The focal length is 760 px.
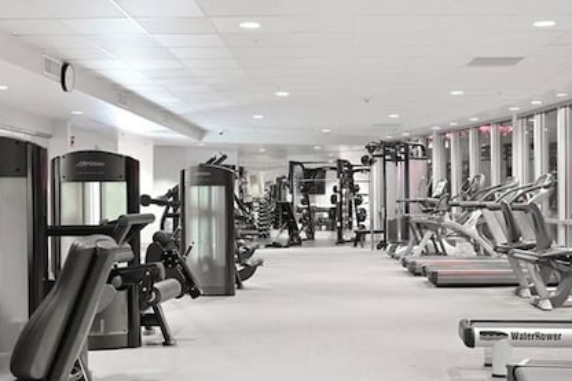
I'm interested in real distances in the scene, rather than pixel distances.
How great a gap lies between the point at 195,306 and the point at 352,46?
3214mm

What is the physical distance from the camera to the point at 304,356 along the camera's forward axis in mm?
5508

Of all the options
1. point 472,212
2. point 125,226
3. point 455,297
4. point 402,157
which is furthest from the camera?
point 402,157

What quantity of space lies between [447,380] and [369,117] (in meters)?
10.6

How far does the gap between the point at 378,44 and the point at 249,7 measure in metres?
1.96

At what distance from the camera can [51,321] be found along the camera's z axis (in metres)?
2.48

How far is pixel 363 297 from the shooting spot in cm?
869

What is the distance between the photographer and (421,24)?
6.75 meters

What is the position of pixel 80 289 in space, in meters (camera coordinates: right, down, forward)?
(-0.68, 0.33, 2.52)

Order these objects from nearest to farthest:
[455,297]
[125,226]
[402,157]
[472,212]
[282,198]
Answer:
[125,226] → [455,297] → [472,212] → [402,157] → [282,198]

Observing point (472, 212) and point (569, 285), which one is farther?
point (472, 212)

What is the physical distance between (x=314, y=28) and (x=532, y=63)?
337cm

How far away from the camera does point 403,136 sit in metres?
19.5

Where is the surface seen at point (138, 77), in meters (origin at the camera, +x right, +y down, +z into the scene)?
(-1.90, -1.45, 9.86)

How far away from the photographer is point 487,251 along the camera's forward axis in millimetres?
11779

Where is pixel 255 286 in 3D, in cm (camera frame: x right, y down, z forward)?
(-40, 126, 992)

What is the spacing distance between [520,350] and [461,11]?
2801 millimetres

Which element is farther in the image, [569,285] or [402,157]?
[402,157]

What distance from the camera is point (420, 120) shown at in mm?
15483

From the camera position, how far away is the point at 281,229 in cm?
1756

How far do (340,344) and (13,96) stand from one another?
5.98 metres

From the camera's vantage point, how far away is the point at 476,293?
29.0 ft

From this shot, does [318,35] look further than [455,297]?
No
